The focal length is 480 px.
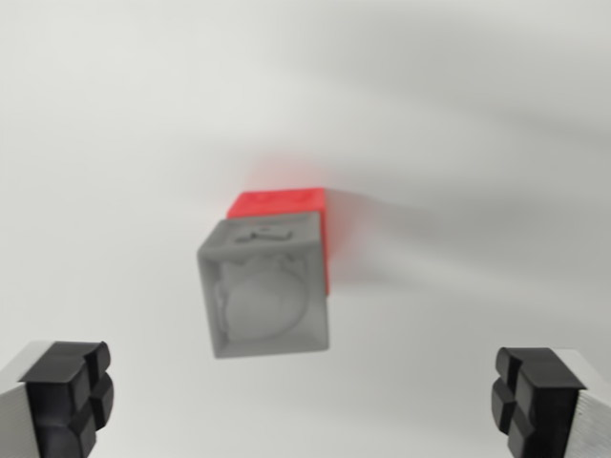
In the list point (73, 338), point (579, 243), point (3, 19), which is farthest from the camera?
point (73, 338)

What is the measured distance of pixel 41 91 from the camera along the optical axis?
294 mm

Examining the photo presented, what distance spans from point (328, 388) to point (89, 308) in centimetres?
17.6

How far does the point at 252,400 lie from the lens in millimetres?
353

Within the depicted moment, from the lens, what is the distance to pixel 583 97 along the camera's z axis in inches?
11.46

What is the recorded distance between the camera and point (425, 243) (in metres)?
0.32

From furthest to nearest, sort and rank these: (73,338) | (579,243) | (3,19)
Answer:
1. (73,338)
2. (579,243)
3. (3,19)

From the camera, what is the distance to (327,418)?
35.7cm

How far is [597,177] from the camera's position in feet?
1.00

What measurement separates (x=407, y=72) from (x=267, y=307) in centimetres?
16.6

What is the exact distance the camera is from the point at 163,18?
28.2cm

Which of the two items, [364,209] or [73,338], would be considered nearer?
[364,209]

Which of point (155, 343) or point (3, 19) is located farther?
point (155, 343)

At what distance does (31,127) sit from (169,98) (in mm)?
88

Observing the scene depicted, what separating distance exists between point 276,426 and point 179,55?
0.26m

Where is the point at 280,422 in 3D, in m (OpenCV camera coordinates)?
(-0.025, 0.141, 0.358)

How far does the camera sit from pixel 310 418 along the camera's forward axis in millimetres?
357

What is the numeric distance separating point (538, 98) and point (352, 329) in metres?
0.19

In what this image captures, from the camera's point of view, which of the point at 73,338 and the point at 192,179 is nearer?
the point at 192,179

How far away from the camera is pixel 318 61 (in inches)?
11.30

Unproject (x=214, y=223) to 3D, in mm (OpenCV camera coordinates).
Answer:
(-65, -4, 315)

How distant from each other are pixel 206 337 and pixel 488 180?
216 mm

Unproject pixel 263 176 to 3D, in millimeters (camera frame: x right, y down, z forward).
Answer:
(-31, -35, 306)
